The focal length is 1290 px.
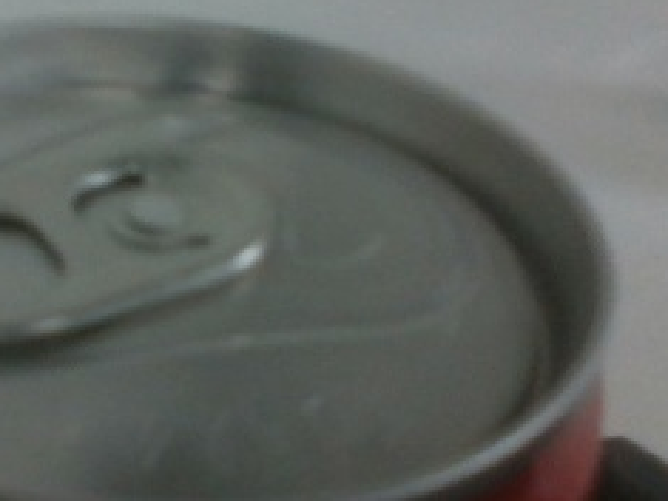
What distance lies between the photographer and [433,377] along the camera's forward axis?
0.270 meters

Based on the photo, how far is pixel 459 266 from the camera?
12.57 inches

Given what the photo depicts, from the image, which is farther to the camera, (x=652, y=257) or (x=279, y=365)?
(x=652, y=257)

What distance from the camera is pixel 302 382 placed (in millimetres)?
258

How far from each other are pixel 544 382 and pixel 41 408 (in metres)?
0.114

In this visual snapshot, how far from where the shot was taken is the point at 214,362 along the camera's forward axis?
0.260 metres

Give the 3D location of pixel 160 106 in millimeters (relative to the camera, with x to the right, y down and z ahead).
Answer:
(-49, -41, 361)

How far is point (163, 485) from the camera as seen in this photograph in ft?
0.768

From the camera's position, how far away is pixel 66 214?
29.0 centimetres

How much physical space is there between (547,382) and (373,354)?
0.157 feet

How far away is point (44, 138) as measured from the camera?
13.07 inches

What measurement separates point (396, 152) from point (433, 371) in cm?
10.9

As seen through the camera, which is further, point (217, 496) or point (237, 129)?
point (237, 129)

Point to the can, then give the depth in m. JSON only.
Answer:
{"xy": [146, 365], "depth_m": 0.258}

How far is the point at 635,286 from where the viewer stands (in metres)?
0.337

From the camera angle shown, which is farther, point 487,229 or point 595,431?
point 487,229

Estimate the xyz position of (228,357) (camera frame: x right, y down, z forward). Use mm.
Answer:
(-21, 22, 262)

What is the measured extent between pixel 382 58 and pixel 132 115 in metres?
0.105
